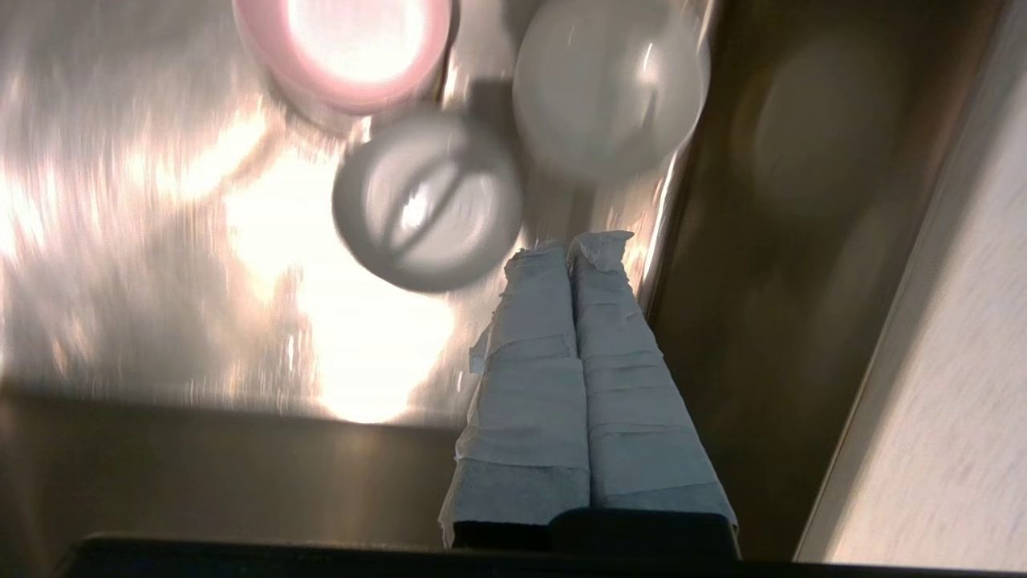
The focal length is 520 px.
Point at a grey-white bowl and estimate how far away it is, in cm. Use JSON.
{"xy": [429, 200], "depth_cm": 36.5}
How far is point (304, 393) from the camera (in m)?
0.392
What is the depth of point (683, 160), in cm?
37.3
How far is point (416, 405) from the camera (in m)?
0.401
